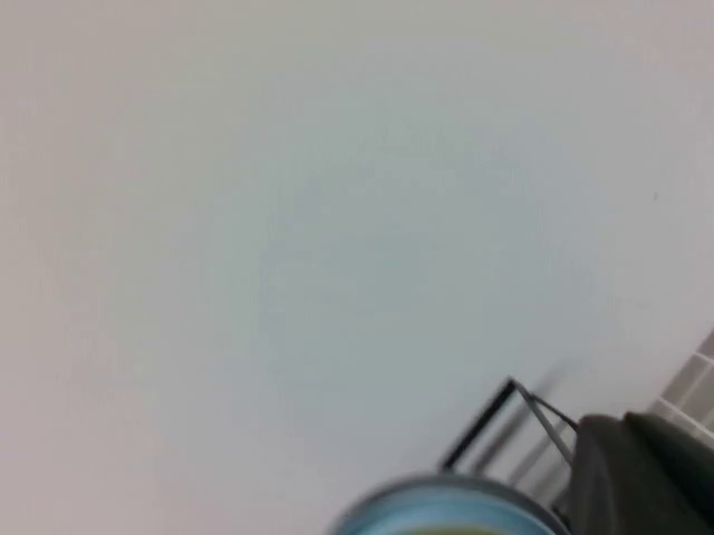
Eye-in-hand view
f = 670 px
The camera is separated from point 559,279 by 0.520 m.
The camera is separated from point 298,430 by 0.539 m.
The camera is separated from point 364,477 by 0.565 m.
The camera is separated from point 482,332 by 0.527 m.
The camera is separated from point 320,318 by 0.509 m.
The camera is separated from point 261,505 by 0.560 m.
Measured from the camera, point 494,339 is 0.529 m away.
